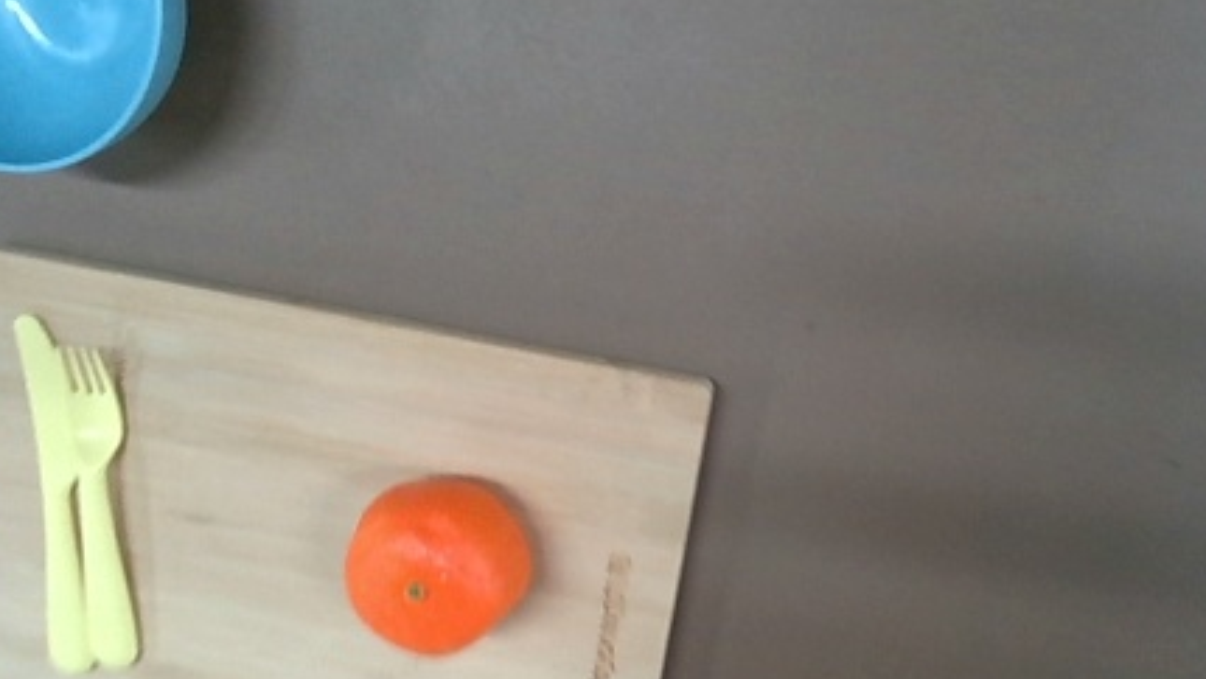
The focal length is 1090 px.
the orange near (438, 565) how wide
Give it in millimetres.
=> Looks like 78 millimetres.
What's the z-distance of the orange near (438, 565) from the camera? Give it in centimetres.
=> Estimated at 43.5 centimetres.
